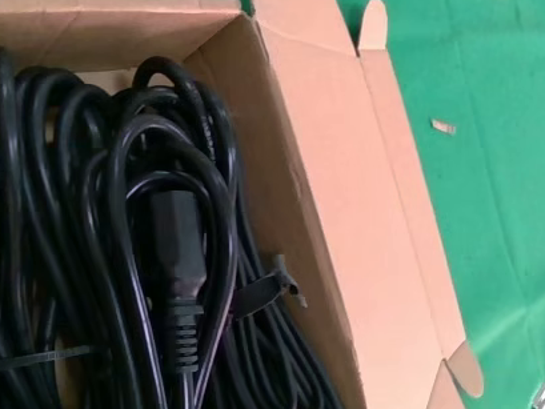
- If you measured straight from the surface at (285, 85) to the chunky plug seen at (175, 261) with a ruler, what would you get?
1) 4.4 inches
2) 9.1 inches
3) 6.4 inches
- 1
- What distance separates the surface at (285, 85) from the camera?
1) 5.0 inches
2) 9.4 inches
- 2
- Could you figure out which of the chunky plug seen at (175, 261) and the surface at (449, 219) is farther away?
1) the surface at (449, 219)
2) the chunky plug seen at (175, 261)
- 1
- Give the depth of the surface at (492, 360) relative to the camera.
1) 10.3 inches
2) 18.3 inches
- 2
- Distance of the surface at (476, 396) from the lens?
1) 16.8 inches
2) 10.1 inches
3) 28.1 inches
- 1
